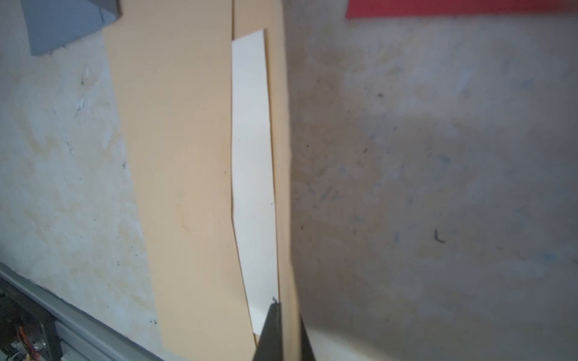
Please compute the straight-line distance between the point at 147,271 and the card at 253,155. I need it in cm. Number only. 12
Please compute the straight-line distance between the point at 69,346 and the point at 159,323. I need it in cm. Number only. 20
Please compute the straight-line distance between the point at 470,242 and the point at 405,338. I need it in cm. Number only. 5
Please compute the straight-line distance between the point at 417,35 and the point at 192,174. I need it in cm. Number only. 11
Please report the distance between the lens and the card at 253,155. I need it in cm. Number only. 9
Please tell me the depth of the point at 147,271 as seen from the camera. I need it in cm. Number only. 15
Which lies at the greater depth: the point at 470,242 or the point at 69,346? point at 69,346
